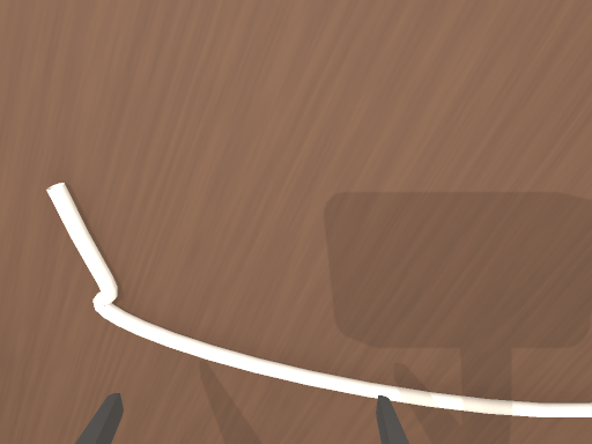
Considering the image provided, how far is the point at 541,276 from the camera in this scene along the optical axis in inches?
5.91

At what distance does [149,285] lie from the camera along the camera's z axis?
0.15m

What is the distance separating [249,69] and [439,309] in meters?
0.10

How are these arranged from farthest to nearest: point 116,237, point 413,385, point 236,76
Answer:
point 413,385 → point 116,237 → point 236,76

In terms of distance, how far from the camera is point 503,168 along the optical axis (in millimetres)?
134

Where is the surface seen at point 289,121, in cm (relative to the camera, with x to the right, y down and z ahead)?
(-0.2, -2.9, 12.8)

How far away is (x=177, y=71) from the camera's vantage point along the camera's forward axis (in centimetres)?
12.2

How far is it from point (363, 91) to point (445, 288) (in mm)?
73

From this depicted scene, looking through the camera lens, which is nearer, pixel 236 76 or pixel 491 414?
pixel 236 76

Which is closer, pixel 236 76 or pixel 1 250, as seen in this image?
pixel 236 76

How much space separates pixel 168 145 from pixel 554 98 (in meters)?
0.11

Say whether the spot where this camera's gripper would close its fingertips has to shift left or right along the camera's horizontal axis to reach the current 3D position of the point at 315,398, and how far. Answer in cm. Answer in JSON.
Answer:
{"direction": "right", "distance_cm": 2.0}

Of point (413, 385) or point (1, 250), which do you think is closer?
point (1, 250)

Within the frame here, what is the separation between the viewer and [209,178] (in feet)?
0.44

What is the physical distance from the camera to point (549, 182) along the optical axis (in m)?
0.14

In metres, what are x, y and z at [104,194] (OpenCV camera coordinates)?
(-0.059, -0.008, 0.137)

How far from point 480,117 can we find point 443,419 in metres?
0.12

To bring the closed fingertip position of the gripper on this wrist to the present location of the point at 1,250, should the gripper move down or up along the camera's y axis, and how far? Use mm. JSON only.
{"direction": "up", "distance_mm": 39}

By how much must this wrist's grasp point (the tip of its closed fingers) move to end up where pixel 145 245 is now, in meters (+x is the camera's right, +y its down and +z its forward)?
(-0.037, -0.040, 0.028)

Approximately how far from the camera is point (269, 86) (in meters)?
0.12

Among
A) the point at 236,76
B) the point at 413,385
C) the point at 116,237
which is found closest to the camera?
the point at 236,76

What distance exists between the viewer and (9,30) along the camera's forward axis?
11.8 cm

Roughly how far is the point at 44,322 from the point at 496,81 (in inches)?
6.58

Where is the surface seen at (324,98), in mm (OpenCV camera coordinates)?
(8, -35, 125)

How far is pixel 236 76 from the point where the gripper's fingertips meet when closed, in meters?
0.09

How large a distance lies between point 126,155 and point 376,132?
0.243 ft

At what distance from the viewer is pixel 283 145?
13.1 centimetres
